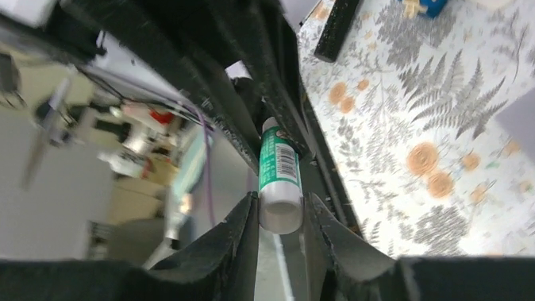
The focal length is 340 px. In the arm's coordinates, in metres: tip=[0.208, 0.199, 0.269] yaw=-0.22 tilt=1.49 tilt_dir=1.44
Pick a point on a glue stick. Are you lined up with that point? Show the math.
Glue stick: at (281, 213)
Going straight down, the gripper lands at: (517, 283)
Gap right in the image: about 0.005 m (measured in the arm's xy plane; from this camera angle, the point appears left of the landing spot)
Gap up in the image: about -0.010 m (measured in the arm's xy plane; from this camera angle, the point appears above the landing spot)
Image right, in the arm's axes = (cos(yaw), sin(yaw)) = (cos(-0.22), sin(-0.22)) = (0.976, -0.218)
Image up, in the arm's axes = (-sin(yaw), cos(yaw)) = (0.218, 0.976)
Move = gap right * image right + gap up * image up = 0.005 * (0.976, -0.218) + (-0.010) * (0.218, 0.976) = (0.003, -0.011) m
New position = tip + move = (0.208, 0.199) + (0.003, -0.011) = (0.211, 0.188) m
Length of the move = sqrt(0.003^2 + (-0.011)^2) = 0.011 m
Lined up (within 0.02 m)? 0.011 < 0.02, so yes
